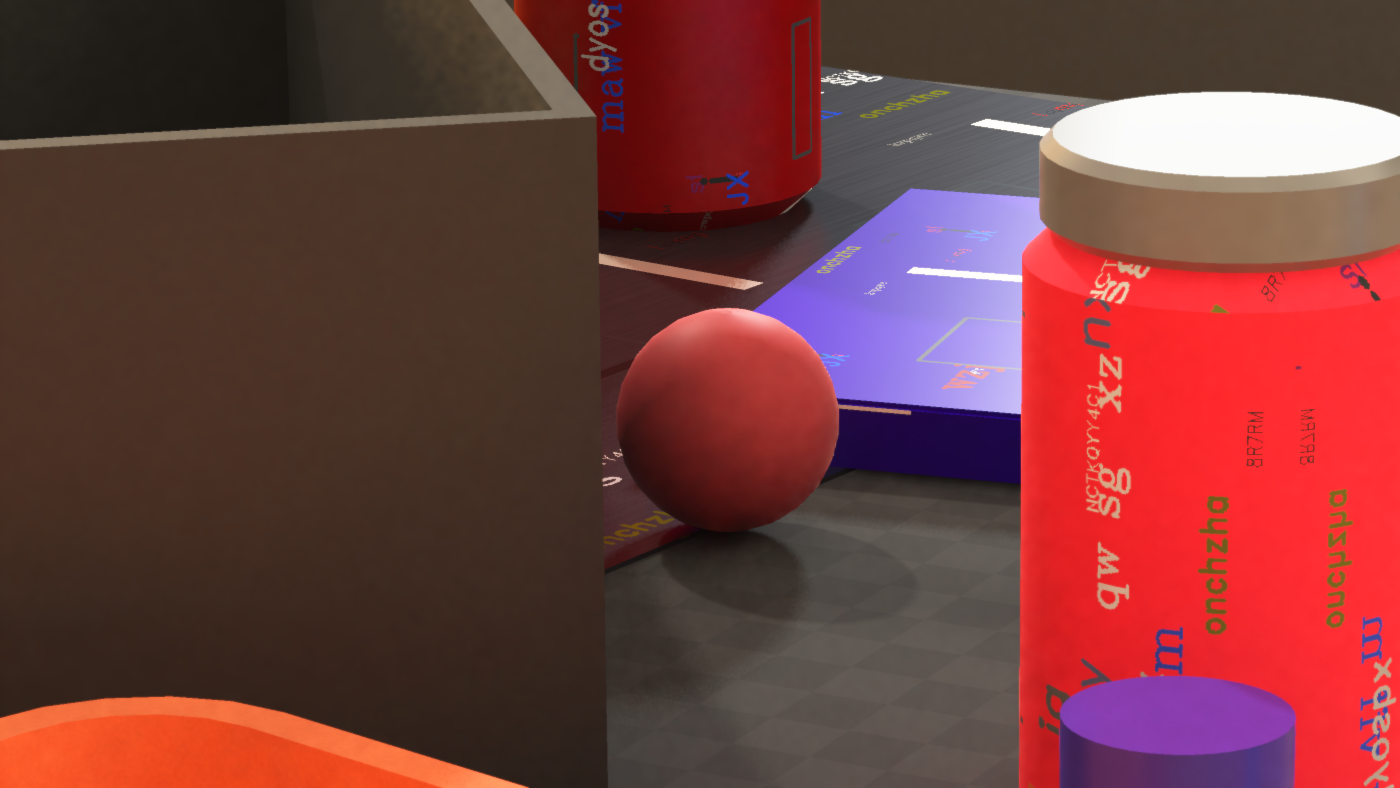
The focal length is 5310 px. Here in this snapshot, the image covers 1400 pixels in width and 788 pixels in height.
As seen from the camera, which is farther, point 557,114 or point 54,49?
point 54,49

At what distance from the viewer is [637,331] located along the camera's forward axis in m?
1.162

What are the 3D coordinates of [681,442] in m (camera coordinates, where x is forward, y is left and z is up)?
(1.000, 0.003, -0.009)

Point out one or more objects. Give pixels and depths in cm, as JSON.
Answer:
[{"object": "ball", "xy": [727, 420], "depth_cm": 99.7}]

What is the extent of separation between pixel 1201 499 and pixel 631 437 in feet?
0.727

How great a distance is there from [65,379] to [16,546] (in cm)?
2.8

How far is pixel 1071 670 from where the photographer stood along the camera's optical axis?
82.6cm

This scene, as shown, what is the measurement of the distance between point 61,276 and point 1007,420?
0.904 ft

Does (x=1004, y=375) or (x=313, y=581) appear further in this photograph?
(x=1004, y=375)

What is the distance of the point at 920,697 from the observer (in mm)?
932

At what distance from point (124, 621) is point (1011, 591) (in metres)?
0.210

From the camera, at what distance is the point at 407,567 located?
848 mm

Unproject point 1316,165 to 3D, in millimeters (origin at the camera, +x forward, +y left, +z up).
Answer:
(802, -93, 35)

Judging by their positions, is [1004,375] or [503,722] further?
[1004,375]

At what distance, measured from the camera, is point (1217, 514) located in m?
0.806

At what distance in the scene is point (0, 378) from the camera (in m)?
0.826

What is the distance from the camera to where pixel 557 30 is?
123.6 centimetres

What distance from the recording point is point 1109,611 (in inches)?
32.19
